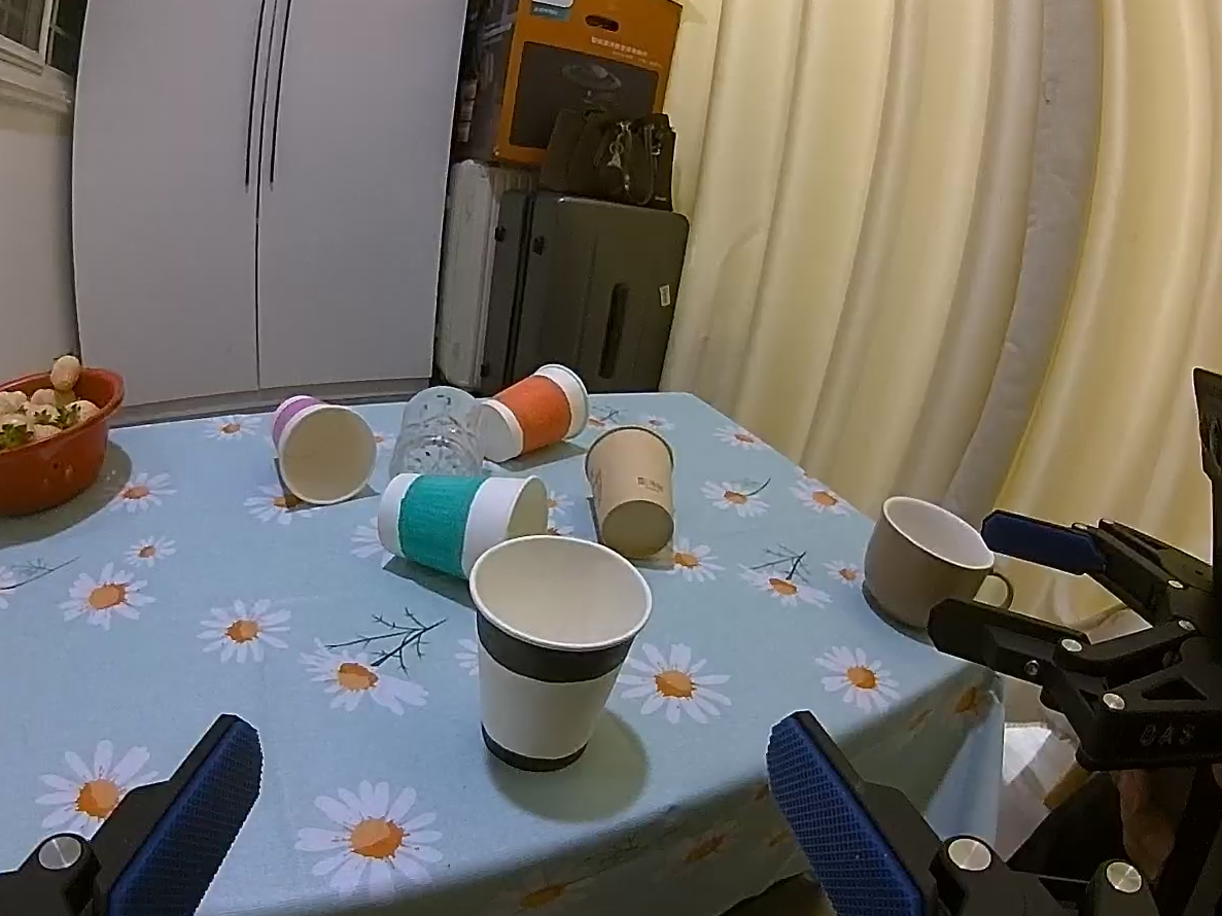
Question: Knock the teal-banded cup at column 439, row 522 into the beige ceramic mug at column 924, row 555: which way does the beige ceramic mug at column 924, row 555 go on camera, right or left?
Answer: right

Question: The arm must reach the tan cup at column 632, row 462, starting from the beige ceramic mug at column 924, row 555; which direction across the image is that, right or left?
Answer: left

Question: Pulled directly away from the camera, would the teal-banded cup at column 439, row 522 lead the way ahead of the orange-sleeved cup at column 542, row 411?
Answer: no

